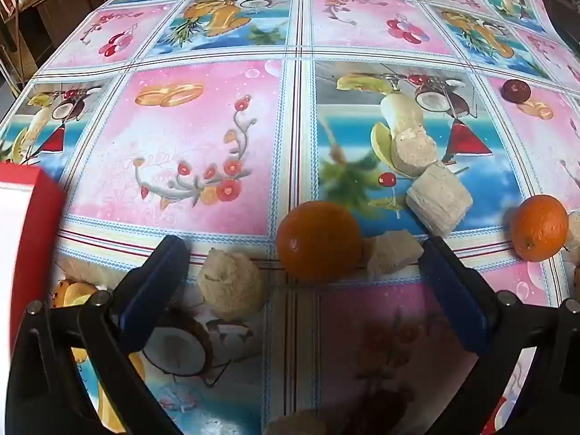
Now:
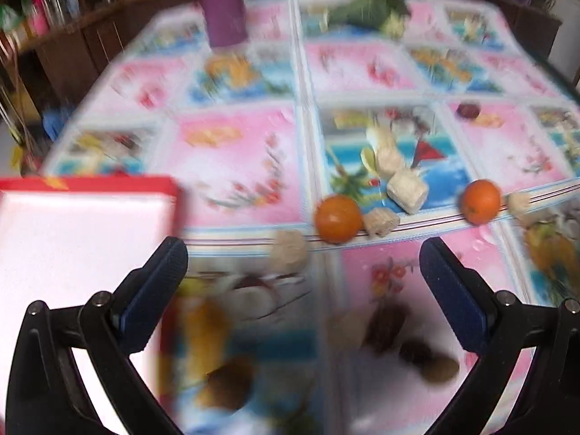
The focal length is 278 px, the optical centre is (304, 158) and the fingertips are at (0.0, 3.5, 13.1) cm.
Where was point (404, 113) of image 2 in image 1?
[434, 83]
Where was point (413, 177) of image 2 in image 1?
[451, 182]
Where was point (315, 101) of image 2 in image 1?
[313, 53]
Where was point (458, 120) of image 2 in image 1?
[503, 103]
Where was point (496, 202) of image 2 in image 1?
[562, 233]
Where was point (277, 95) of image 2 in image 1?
[264, 44]
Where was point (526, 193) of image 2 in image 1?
out of view
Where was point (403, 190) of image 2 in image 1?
[434, 202]
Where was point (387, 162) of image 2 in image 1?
[410, 150]
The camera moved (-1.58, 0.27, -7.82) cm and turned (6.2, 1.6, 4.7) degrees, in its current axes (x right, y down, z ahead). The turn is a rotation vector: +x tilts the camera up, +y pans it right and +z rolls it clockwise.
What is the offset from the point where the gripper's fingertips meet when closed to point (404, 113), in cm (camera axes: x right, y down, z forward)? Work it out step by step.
Match in image 1: (434, 83)
Lens distortion: too large to triangulate
Depth: about 26.8 cm
Right of the camera: about 10.2 cm
Down from the camera: about -4.6 cm
Offset = (right, down, depth) - fingertips = (10.2, -4.6, 26.8) - (0.0, 3.5, 13.1) = (10.2, -8.1, 13.7) cm
Between the fingers? no
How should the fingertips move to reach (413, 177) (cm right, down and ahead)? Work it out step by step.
Match in image 1: (451, 182)
Lens distortion: too large to triangulate
Depth: about 18.5 cm
Right of the camera: about 7.7 cm
Down from the camera: about 1.4 cm
Offset = (right, down, depth) - fingertips = (7.7, 1.4, 18.5) - (0.0, 3.5, 13.1) = (7.7, -2.1, 5.4) cm
Between the fingers? no
